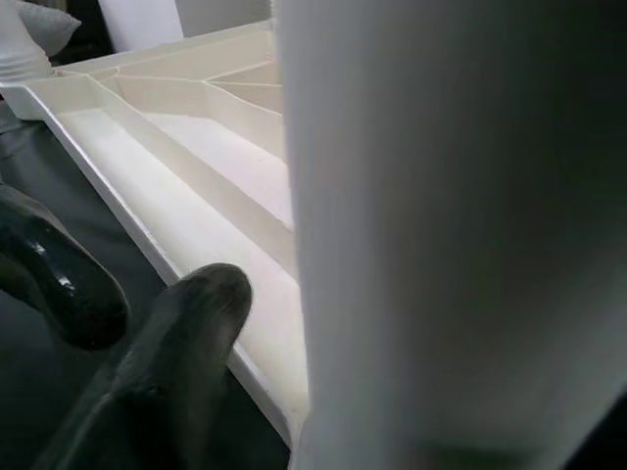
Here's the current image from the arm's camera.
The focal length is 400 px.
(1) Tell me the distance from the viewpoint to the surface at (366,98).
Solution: approx. 7.7 centimeters
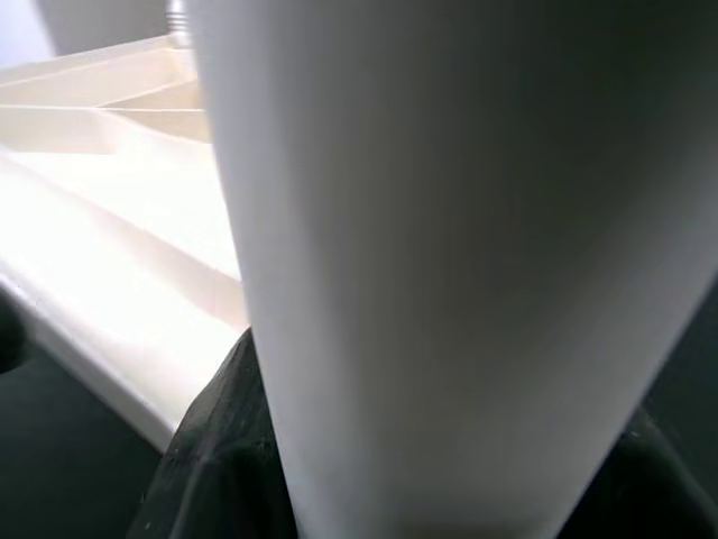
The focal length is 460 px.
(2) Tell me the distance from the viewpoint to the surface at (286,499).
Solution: approx. 6.0 centimeters
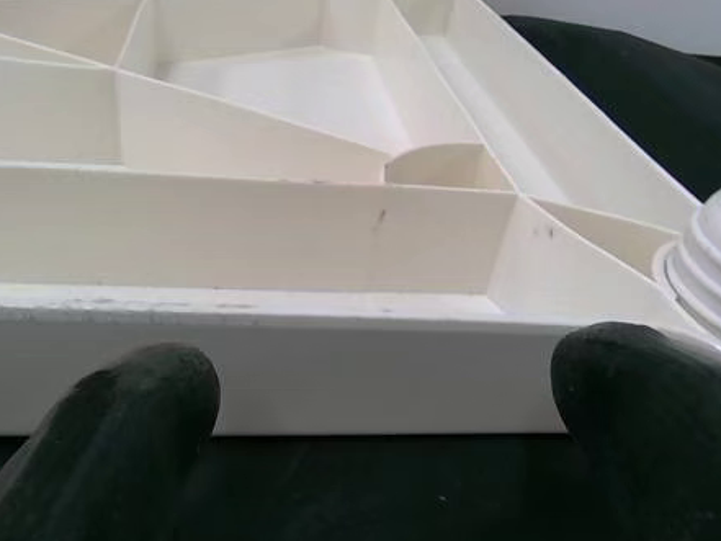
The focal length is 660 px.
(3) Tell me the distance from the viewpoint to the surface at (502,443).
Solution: approx. 14.1 centimeters
